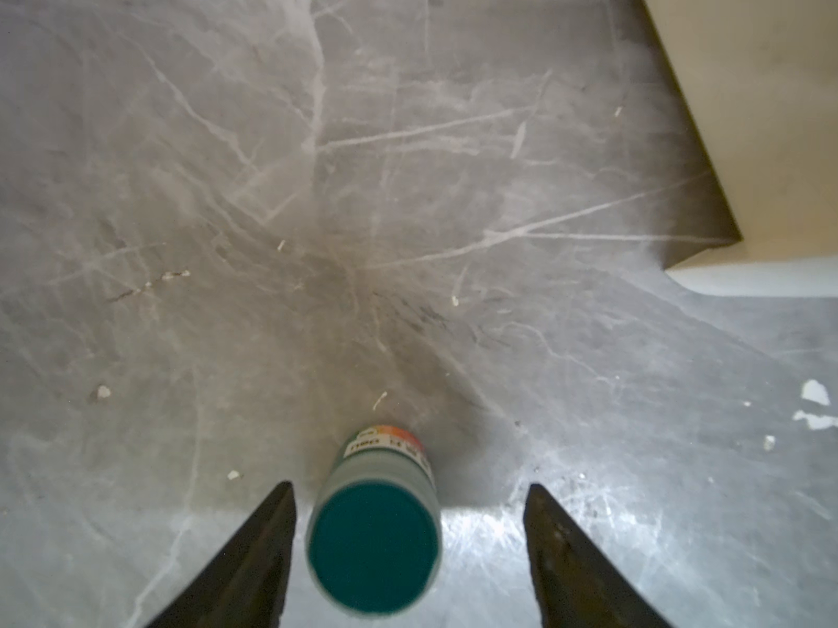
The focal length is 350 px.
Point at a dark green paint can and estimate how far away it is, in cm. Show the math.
Location: (375, 544)
Endpoints: (309, 520), (440, 520)
Apparent size = 440 − 309 = 131 px
Real size ≈ 3.3 cm
Distance from the camera = focal length × real size / apparent size = 350 × 3.3 / 131 = 8.8 cm
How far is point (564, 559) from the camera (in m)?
0.07
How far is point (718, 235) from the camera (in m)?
0.12
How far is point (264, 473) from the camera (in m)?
0.12
